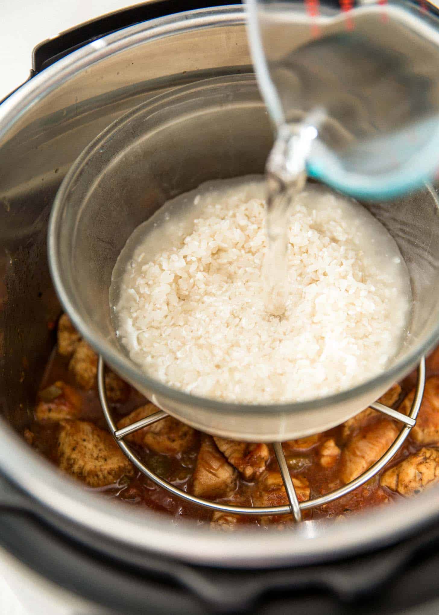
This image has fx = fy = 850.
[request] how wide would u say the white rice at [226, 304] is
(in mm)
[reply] 141 mm.
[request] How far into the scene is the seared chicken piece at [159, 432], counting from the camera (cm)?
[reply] 42.0 cm.
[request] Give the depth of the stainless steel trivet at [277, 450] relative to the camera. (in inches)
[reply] 15.6 in.
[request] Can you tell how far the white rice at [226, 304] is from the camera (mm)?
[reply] 398 mm.
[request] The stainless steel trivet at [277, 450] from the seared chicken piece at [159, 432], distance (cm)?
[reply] 6.2 cm.
